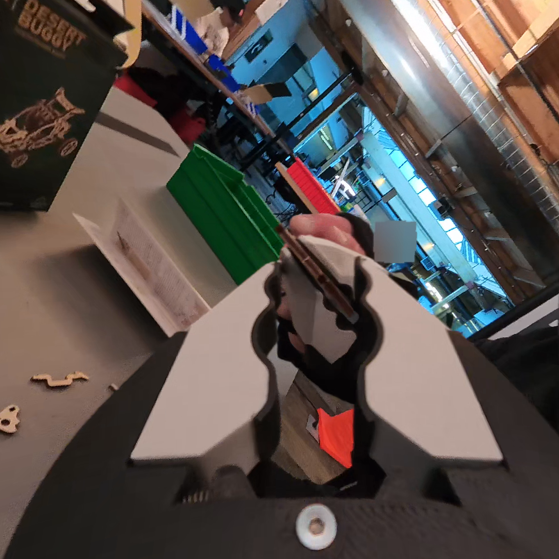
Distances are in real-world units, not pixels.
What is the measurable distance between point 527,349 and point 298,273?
1.168 feet

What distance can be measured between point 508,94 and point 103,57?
474.2 centimetres

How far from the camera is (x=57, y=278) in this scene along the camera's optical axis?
1.131 ft

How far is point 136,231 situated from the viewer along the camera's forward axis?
0.39 meters

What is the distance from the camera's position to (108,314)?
0.36 m

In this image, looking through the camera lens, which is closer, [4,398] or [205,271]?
[4,398]

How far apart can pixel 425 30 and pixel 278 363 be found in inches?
168.52

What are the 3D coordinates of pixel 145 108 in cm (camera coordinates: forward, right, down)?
(94.4, -33.9, -43.9)

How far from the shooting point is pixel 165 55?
8.093 feet

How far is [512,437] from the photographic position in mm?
58

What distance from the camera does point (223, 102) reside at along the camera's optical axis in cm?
352.3

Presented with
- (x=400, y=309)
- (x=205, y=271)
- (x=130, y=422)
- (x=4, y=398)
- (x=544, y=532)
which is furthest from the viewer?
(x=205, y=271)

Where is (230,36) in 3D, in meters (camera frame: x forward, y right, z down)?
(4.248, -0.530, -2.881)

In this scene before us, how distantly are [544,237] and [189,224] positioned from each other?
4.75 m

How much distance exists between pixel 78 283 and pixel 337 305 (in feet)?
1.03

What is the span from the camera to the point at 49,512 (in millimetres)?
57

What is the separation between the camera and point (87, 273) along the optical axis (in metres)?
0.38

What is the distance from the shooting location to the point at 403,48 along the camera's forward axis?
400.9 cm

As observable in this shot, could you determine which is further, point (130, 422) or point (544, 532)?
point (130, 422)

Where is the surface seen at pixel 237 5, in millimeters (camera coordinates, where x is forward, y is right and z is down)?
(2568, -269, -1956)

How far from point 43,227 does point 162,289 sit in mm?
128

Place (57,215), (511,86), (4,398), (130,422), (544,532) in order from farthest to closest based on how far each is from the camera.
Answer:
1. (511,86)
2. (57,215)
3. (4,398)
4. (130,422)
5. (544,532)

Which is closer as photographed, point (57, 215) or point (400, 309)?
point (400, 309)
